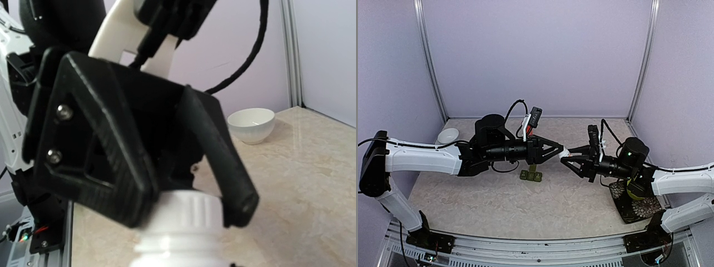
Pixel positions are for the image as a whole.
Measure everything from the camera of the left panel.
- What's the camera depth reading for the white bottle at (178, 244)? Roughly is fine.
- 8 cm
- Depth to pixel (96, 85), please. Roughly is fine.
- 11 cm
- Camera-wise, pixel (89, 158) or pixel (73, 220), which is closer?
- pixel (89, 158)
